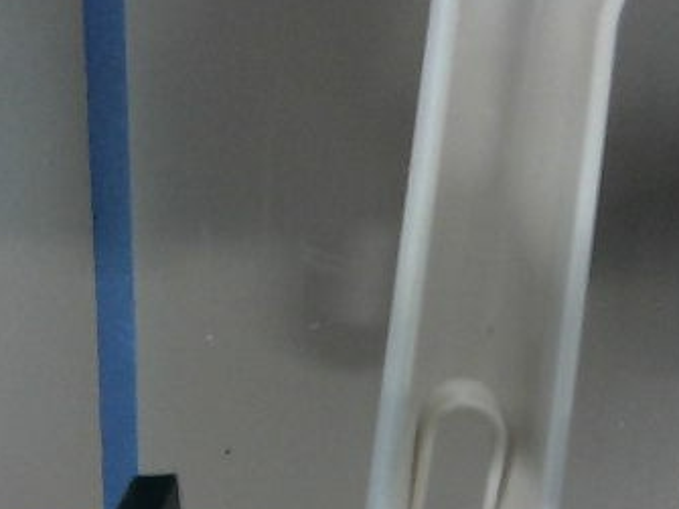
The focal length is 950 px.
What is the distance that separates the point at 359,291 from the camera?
240 millimetres

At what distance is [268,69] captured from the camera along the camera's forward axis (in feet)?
0.745

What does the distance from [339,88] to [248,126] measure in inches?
0.95

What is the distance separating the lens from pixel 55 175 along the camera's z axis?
0.777 ft

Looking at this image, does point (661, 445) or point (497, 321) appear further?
point (661, 445)

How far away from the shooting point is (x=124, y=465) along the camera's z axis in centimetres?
25.6

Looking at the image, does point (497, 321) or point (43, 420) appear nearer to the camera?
point (497, 321)

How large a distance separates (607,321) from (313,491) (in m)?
0.090

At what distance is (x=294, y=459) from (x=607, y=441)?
0.083 m

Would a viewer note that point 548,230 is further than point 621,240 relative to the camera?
No

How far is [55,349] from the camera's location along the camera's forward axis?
9.80 inches

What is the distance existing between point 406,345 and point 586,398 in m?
0.103

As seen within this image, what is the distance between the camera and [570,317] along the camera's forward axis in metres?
0.169

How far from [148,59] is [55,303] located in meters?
0.067

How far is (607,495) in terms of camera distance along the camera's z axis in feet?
0.824

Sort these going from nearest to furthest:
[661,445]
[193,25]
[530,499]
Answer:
1. [530,499]
2. [193,25]
3. [661,445]

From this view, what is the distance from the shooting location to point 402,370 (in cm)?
15.8

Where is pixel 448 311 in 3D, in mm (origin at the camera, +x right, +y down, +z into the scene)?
(19, 10, 167)

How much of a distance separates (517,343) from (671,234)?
0.269 ft

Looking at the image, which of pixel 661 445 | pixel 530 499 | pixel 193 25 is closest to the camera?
pixel 530 499

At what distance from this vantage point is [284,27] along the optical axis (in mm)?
225

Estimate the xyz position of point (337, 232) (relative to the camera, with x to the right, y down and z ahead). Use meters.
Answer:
(0.000, -0.006, 0.237)

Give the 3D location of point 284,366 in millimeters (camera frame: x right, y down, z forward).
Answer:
(-14, 29, 246)
